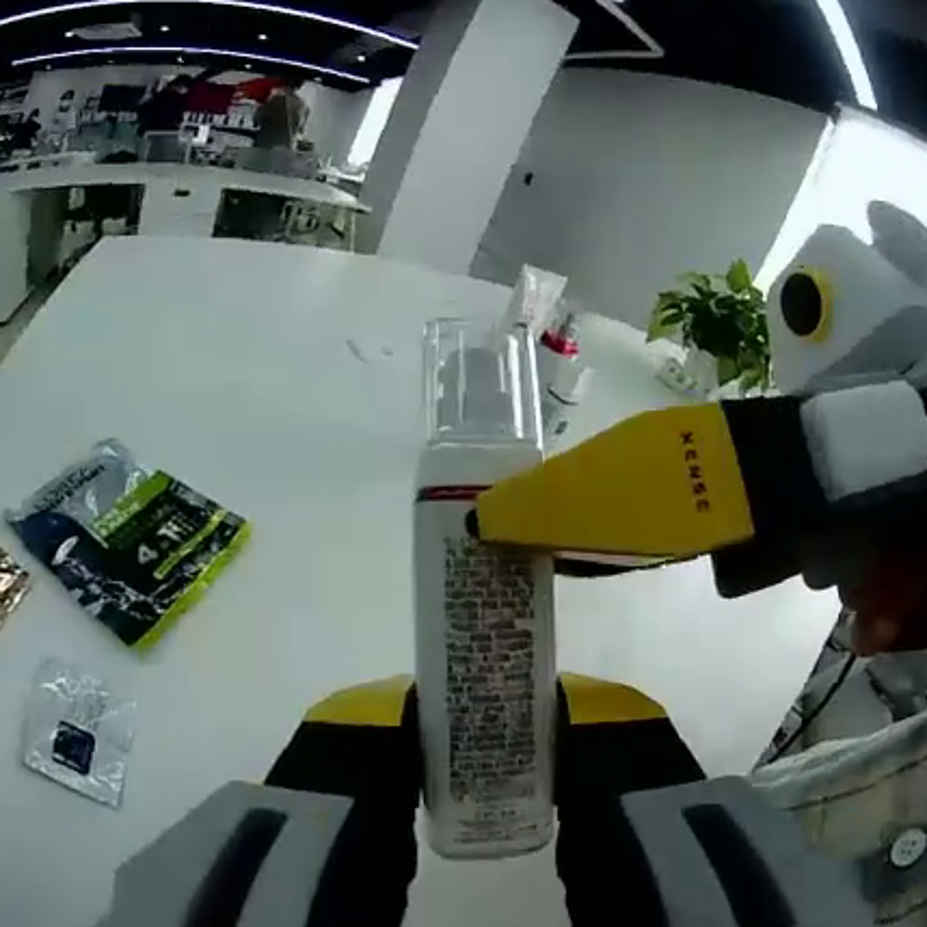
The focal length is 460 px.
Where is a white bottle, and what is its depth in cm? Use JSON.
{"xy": [485, 597], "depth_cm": 8.7}
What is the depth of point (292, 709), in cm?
19.1
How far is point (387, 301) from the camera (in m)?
0.746
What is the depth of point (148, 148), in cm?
197.1
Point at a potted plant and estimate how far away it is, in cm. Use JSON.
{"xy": [714, 316], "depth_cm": 96.1}
